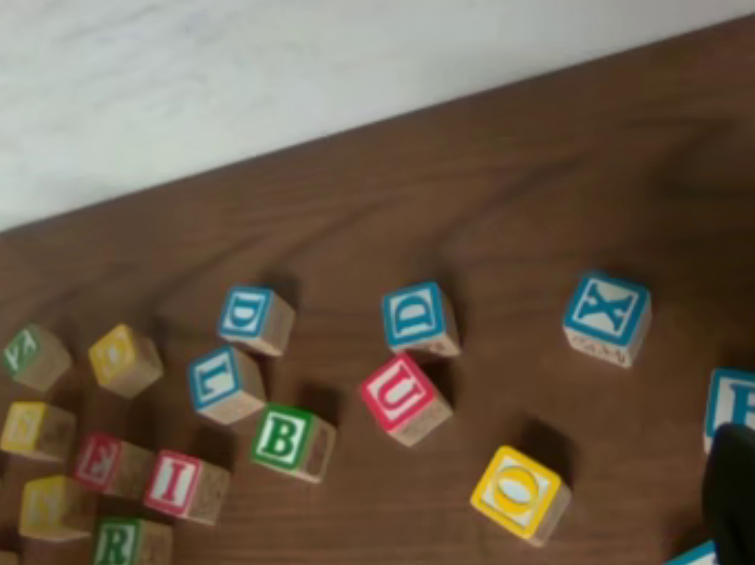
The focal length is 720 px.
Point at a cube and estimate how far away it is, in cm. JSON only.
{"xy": [402, 398], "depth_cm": 34.7}
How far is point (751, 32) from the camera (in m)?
0.389
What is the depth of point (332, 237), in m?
0.449
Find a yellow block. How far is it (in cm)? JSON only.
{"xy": [25, 413], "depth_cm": 45.3}
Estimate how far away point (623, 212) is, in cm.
37.3
